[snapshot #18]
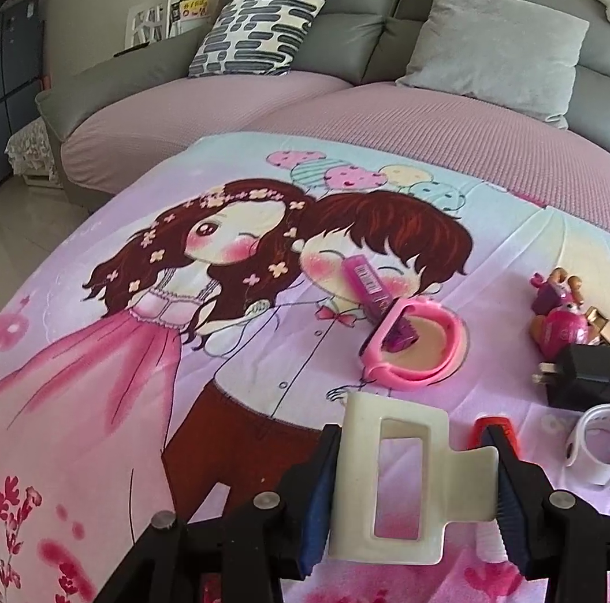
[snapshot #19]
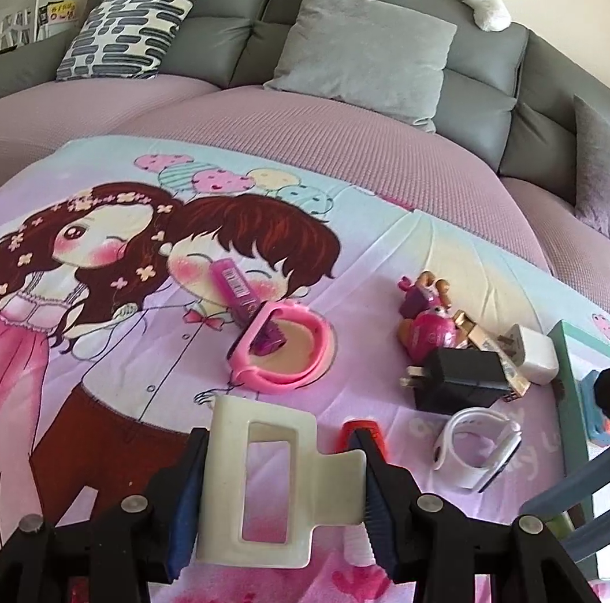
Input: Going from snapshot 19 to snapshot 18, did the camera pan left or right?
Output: Left
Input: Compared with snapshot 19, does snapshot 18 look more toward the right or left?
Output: Left
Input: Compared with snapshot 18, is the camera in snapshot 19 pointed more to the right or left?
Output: Right
